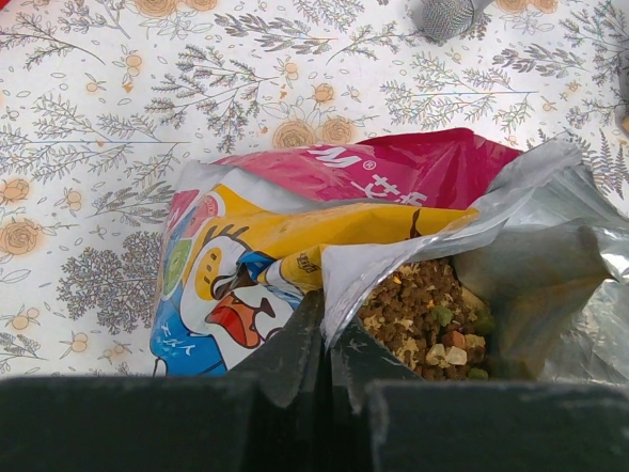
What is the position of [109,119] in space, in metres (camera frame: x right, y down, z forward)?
(-0.175, -0.100, 0.400)

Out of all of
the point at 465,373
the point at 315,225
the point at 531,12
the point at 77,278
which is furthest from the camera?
the point at 531,12

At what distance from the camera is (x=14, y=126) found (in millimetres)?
388

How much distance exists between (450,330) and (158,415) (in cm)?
28.6

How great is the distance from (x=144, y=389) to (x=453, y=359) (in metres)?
0.280

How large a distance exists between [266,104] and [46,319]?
25.6 centimetres

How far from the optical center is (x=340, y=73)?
1.437 ft

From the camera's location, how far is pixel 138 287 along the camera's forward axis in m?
0.380

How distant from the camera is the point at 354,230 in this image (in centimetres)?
15.9

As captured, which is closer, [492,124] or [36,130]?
[36,130]

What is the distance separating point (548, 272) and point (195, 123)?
1.011 ft

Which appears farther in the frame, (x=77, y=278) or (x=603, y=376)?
(x=77, y=278)

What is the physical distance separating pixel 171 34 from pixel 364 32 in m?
0.181

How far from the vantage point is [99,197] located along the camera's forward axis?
0.388m

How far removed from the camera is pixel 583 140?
18.29 inches

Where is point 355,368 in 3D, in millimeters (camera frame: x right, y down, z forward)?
(7, 24, 83)

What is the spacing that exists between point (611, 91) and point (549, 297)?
1.142ft

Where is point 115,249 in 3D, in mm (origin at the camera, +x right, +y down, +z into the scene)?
(-163, 11, 383)

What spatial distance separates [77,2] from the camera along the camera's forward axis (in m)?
0.413

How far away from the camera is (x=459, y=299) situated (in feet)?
1.008

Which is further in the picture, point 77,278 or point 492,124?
point 492,124

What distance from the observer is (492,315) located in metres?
0.305

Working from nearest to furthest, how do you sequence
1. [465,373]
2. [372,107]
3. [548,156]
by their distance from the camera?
[548,156] < [465,373] < [372,107]
